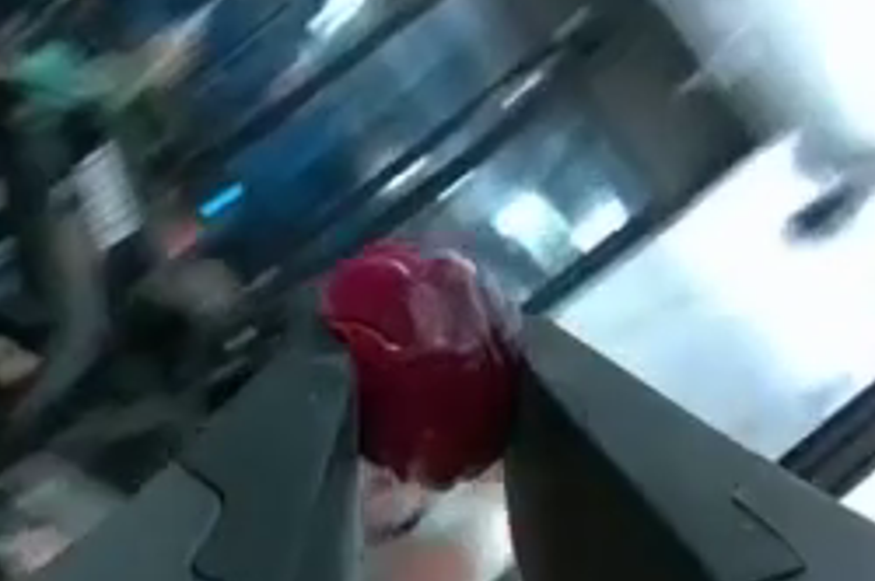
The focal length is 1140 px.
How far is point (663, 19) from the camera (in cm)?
409.8
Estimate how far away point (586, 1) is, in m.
4.015
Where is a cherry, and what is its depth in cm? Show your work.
Location: (421, 320)
Opposite edges: (398, 246), (465, 478)
Span in the image = √((465 - 398)² + (478 - 246)²) = 241 px
Real span ≈ 2.1 cm
Depth = focal length × real span / span in the image = 1140 × 2.1 / 241 = 9.9 cm
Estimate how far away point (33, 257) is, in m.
0.816
